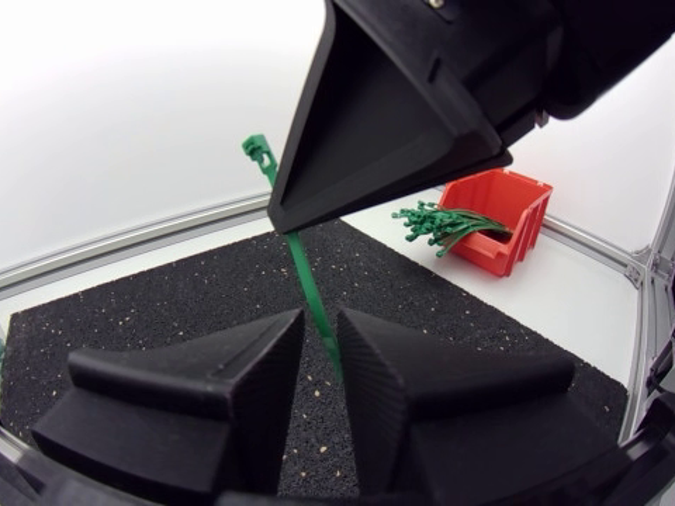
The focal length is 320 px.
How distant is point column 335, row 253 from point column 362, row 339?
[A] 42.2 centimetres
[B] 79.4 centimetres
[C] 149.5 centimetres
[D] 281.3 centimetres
[A]
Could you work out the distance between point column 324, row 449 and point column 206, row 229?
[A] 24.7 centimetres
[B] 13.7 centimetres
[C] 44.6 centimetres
[C]
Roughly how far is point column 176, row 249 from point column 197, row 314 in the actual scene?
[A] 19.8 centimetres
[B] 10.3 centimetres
[A]
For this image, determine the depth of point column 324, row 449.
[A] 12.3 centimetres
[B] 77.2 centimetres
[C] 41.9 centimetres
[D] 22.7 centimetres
[D]
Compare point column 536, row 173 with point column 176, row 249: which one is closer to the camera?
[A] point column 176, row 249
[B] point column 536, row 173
[A]
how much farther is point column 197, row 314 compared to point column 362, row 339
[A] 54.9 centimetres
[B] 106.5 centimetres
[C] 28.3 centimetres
[C]
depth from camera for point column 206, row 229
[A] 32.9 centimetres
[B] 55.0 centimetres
[B]
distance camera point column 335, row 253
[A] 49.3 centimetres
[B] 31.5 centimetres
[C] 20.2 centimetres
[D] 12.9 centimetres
[A]
